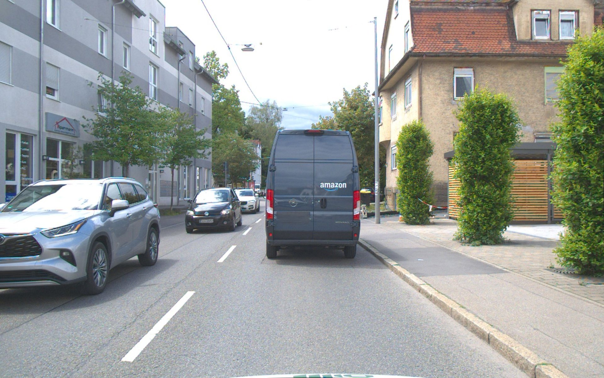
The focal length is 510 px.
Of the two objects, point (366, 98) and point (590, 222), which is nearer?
point (590, 222)

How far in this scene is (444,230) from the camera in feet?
53.4

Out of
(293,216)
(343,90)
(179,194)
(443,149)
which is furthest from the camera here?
(343,90)

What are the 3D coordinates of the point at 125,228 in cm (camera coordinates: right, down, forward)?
(-307, 68, 857)

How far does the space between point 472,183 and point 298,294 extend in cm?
704

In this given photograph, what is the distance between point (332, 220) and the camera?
1043cm

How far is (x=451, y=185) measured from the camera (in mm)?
21613

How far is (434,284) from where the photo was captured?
7.78m

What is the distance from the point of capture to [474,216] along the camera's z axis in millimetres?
12469

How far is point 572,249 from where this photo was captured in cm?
806

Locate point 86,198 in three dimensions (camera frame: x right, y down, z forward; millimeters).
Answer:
(-4545, 258, 10486)

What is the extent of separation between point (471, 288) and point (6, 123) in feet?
56.2

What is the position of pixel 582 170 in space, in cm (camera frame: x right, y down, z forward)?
(427, -23, 789)

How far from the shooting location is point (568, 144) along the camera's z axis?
26.2 feet

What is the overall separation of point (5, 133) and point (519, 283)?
1751 cm

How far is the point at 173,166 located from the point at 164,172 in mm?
4395

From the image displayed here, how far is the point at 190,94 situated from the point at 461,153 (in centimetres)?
3141

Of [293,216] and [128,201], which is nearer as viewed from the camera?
[128,201]

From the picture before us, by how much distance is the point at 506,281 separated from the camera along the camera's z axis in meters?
7.84

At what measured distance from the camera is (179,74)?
123 ft

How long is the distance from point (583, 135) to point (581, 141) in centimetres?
16

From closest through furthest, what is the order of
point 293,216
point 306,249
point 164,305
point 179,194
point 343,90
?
1. point 164,305
2. point 293,216
3. point 306,249
4. point 179,194
5. point 343,90
